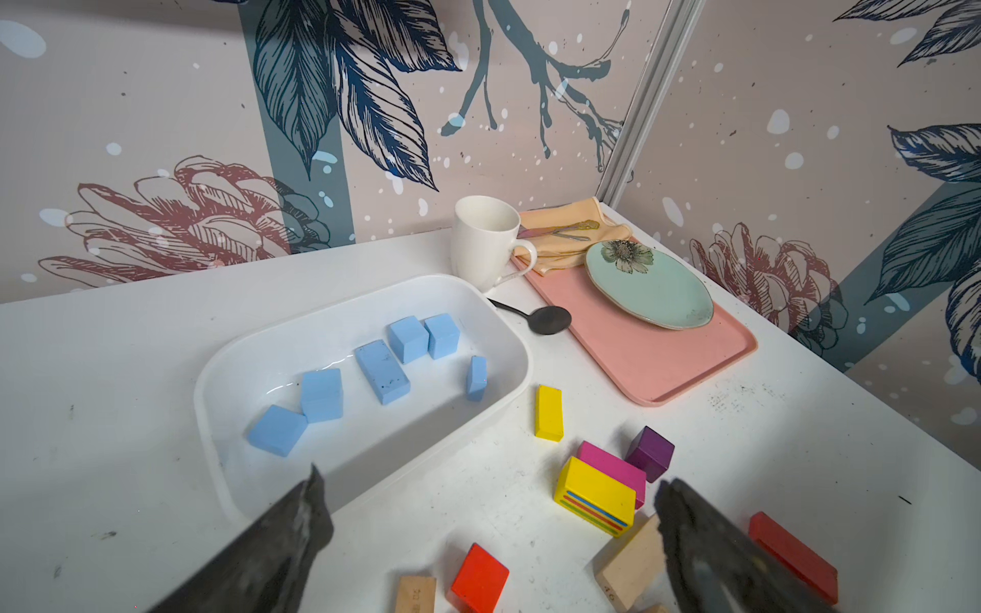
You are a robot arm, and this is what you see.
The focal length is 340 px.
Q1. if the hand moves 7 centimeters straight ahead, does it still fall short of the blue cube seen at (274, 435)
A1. yep

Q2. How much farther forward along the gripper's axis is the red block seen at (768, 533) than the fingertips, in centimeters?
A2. Approx. 11.6 centimeters.

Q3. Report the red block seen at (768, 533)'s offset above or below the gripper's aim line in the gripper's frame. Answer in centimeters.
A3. For the arm to point straight at the red block seen at (768, 533), its up/down shift in the gripper frame is 21.3 centimeters down.

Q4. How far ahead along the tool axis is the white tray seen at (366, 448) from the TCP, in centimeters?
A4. Still 14.7 centimeters.

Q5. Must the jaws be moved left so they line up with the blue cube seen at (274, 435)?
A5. yep

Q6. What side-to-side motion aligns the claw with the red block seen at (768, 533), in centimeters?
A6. 24.1 centimeters to the right, roughly.

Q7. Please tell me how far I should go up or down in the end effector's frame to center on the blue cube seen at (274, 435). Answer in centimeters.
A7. The up/down move of the end effector in its own frame that lines it up with the blue cube seen at (274, 435) is 12.6 centimeters down.

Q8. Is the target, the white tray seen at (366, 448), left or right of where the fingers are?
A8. Left, no doubt.

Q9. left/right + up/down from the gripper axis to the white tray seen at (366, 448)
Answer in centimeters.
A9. It's 10.4 centimeters to the left and 15.1 centimeters down.

